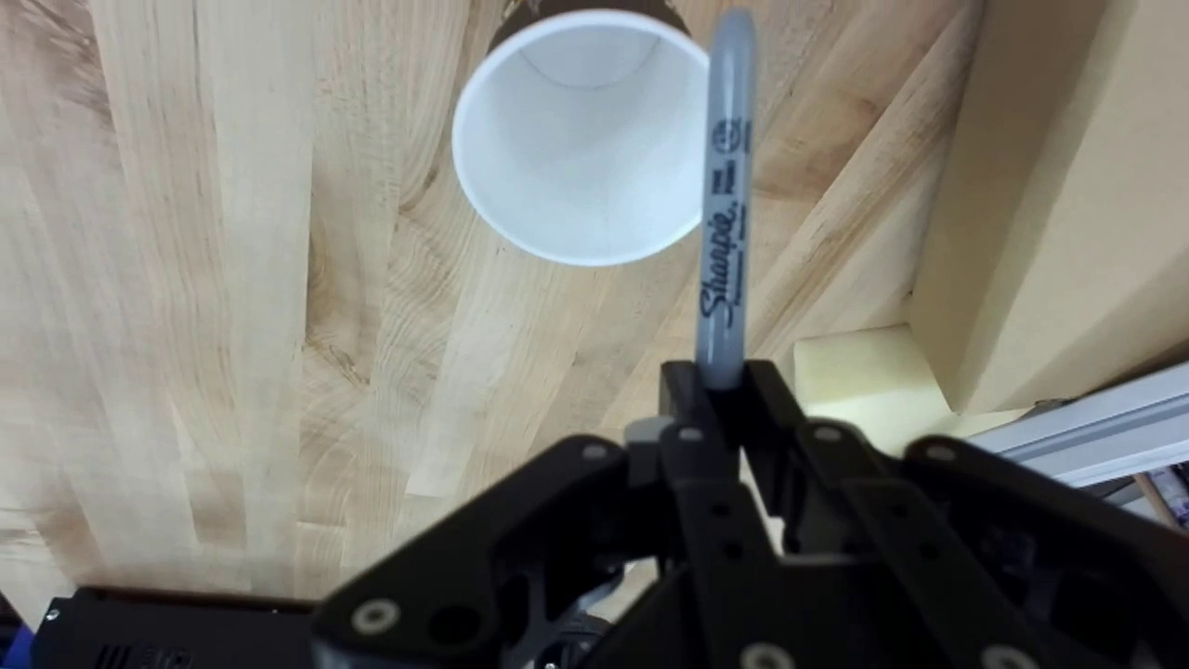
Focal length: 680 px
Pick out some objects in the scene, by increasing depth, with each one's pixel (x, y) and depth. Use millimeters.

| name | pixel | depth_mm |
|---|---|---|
| white paper cup | [578, 136] | 288 |
| pale yellow block | [880, 382] | 431 |
| black electronic device | [93, 628] | 702 |

